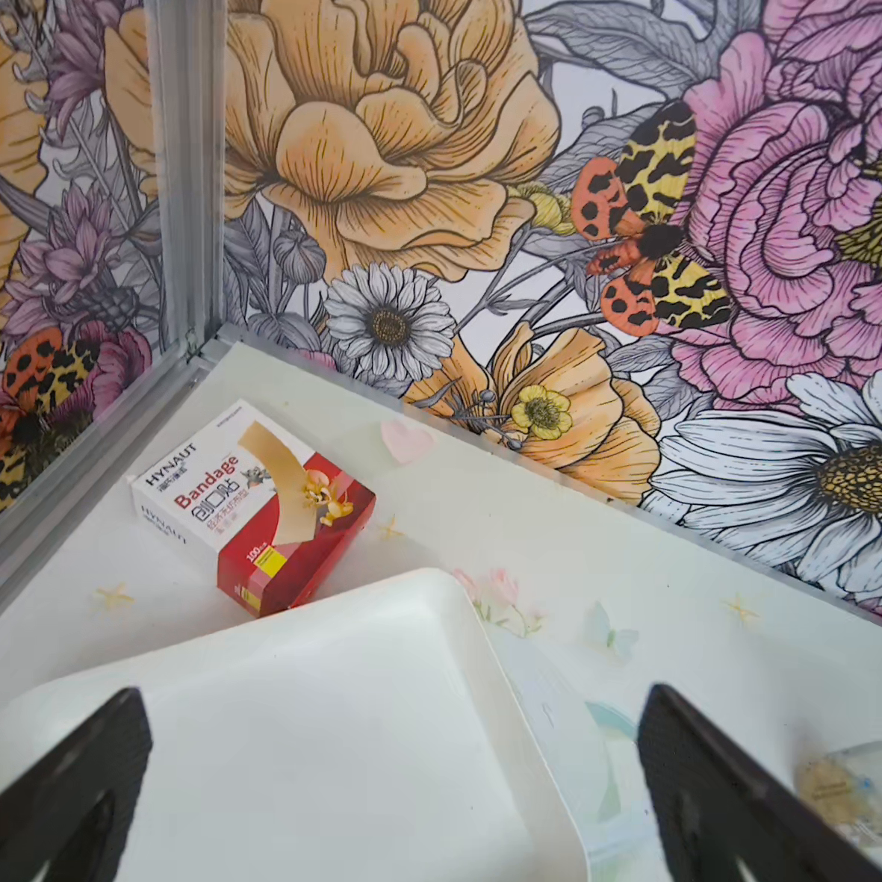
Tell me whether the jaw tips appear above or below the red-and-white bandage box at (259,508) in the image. Below.
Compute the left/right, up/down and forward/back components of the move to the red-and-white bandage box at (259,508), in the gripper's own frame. Left by 9.5 centimetres, down by 10.7 centimetres, forward by 21.9 centimetres.
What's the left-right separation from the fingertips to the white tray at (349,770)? Left by 3.0 centimetres.
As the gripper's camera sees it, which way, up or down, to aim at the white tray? Down.
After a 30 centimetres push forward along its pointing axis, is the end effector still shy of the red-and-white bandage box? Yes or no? No.
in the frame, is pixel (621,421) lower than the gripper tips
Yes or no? No.
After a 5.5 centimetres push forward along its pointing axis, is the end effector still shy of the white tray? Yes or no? Yes.
